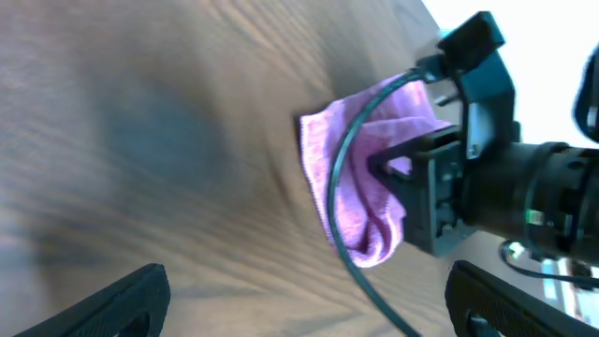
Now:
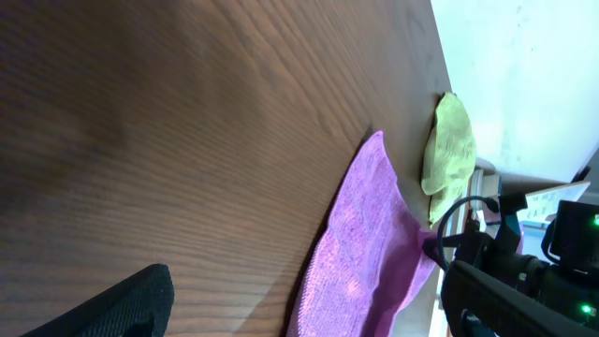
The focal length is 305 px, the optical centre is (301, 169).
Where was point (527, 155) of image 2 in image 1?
out of view
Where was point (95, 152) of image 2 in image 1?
[204, 120]
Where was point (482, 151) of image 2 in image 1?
hidden
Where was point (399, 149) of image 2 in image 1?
hidden
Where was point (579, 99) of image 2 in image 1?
out of view
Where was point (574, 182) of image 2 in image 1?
out of view
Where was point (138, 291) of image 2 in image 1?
on the gripper
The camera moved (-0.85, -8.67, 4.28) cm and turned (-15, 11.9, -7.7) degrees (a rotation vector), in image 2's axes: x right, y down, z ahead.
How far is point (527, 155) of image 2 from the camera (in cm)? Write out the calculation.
Match in image 1: out of view, so can't triangulate
Depth by eye: about 111.1 cm
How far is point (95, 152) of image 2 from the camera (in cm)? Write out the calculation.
Match in image 1: (204, 120)
Lens distortion: small
Corrected for the turn = (204, 120) rotated by (15, -11.9, 7.7) degrees = (130, 2)
Shift in y = 2 - 152 = -150 px
Pixels from centre = 2 - 169 = -167 px
Depth = (focal length * move down - pixels from centre * move ahead) / shift = (305 * (-8.67) - (-167) * 4.28) / (-150) = (-2644.35 - (-714.76)) / (-150) = -1929.59 / (-150) = 12.9 cm
